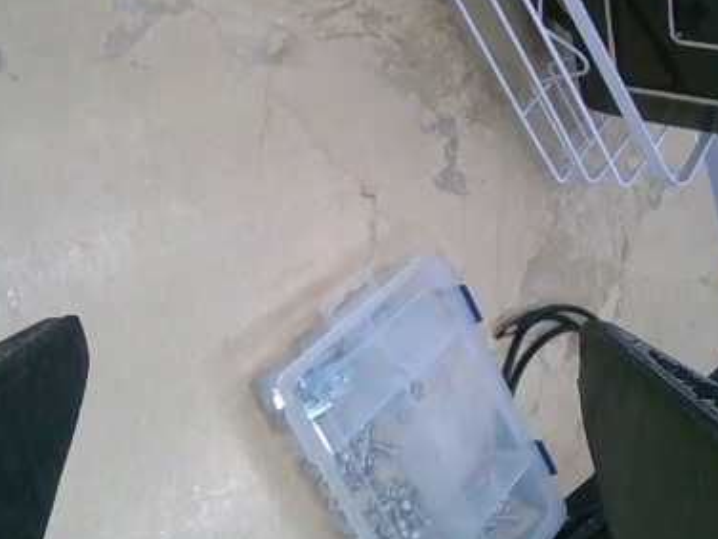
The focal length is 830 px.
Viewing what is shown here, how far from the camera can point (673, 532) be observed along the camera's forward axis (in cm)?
10.4

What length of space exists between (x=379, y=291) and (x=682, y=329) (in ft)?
1.278

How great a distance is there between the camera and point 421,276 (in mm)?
490

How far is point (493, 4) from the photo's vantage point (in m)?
0.571

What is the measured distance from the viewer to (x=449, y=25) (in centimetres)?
58.2

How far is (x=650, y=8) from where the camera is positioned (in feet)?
1.573

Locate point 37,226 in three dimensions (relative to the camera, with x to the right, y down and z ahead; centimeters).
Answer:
(-15.1, -2.1, 38.8)

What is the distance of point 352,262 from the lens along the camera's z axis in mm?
506

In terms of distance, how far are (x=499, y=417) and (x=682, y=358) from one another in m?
0.285

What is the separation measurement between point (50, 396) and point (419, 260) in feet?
1.208

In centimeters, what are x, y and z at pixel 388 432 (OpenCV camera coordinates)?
(1.8, 9.6, 50.2)

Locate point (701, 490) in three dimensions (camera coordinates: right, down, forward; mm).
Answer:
(39, 25, 95)

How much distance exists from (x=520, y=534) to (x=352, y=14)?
13.58 inches

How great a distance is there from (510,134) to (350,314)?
0.232 m

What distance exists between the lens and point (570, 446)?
62.3 cm

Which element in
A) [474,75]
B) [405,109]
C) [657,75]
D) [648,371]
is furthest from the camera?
[474,75]

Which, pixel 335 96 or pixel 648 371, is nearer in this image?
pixel 648 371

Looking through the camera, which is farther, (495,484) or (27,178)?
(495,484)

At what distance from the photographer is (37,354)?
0.129 meters

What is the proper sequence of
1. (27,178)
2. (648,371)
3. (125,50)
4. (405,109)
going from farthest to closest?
(405,109), (125,50), (27,178), (648,371)

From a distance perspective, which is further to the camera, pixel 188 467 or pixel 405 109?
pixel 405 109

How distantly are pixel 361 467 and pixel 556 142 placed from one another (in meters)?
0.309

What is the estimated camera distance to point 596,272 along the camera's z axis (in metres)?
0.666
